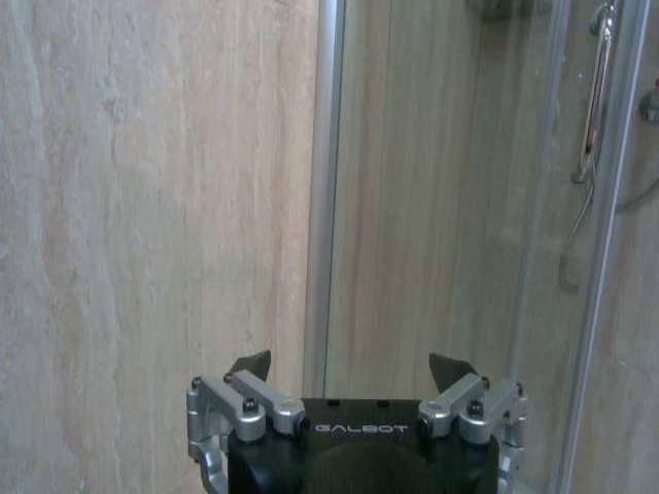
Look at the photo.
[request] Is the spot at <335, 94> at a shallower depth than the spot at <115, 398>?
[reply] No
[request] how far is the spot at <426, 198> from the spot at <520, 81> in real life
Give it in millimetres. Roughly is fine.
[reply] 170 millimeters
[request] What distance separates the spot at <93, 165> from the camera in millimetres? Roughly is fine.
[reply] 382 millimeters
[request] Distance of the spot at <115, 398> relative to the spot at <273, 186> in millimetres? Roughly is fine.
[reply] 322 millimeters
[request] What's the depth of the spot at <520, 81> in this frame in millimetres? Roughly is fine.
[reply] 442 millimeters
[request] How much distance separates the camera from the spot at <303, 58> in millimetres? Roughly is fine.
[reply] 585 millimeters
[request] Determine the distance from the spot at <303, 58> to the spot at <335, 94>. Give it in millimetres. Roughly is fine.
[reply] 72 millimeters
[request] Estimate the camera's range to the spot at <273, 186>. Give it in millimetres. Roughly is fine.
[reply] 574 millimeters
